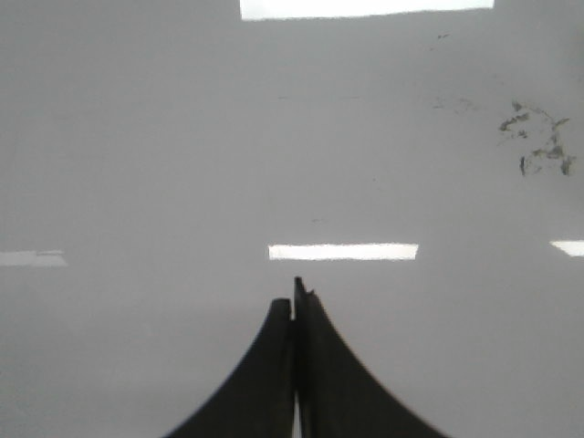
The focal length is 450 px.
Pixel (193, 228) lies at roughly 34.3 centimetres from the camera.
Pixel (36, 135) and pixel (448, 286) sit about 33.8 centimetres from each other.
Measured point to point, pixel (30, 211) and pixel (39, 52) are 13.1 centimetres apart.
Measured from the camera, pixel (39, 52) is 37.0 centimetres away.
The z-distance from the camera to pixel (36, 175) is 35.6 centimetres.
